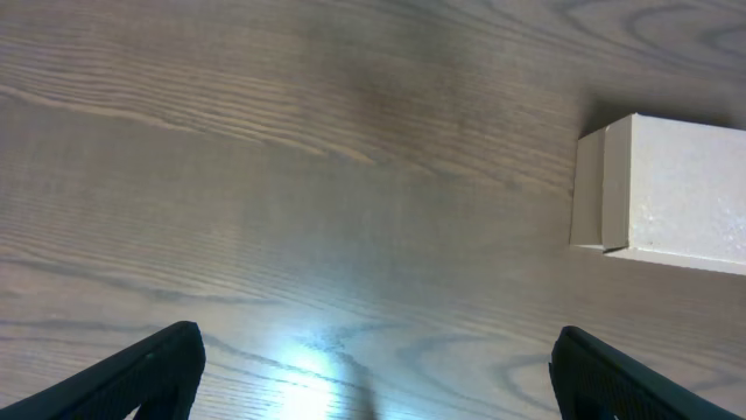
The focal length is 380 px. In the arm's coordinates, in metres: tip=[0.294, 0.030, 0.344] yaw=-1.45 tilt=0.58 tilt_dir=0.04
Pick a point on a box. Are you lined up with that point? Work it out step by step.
Box: pixel (659, 200)
Where the gripper would land: (358, 275)
Error right in the image: about 0.288 m
Error up in the image: about 0.079 m
Image right, in the arm's axes = (cos(yaw), sin(yaw)) = (cos(-1.45), sin(-1.45)) = (0.121, -0.993)
Image up, in the arm's axes = (-sin(yaw), cos(yaw)) = (0.993, 0.121)
Move = error right * image right + error up * image up = 0.288 * (0.121, -0.993) + 0.079 * (0.993, 0.121) = (0.113, -0.276) m
New position = tip + move = (0.294, 0.030) + (0.113, -0.276) = (0.407, -0.246) m
Distance to move = sqrt(0.113^2 + (-0.276)^2) = 0.298 m
Lined up (within 0.02 m)? 0.298 >= 0.02, so no
